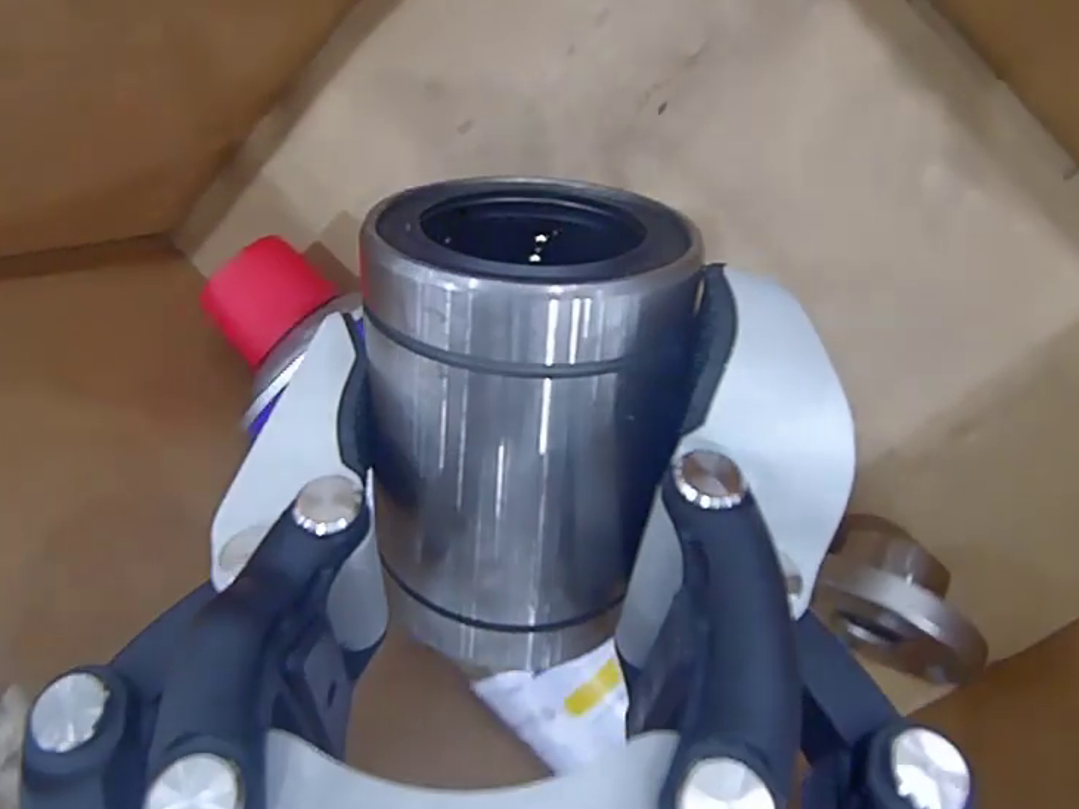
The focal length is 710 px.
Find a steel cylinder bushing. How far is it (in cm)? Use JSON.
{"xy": [518, 397], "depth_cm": 9.3}
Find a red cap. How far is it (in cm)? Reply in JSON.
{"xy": [264, 301], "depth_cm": 19.6}
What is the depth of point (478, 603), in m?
0.107
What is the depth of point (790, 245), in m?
0.206
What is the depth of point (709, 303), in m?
0.104
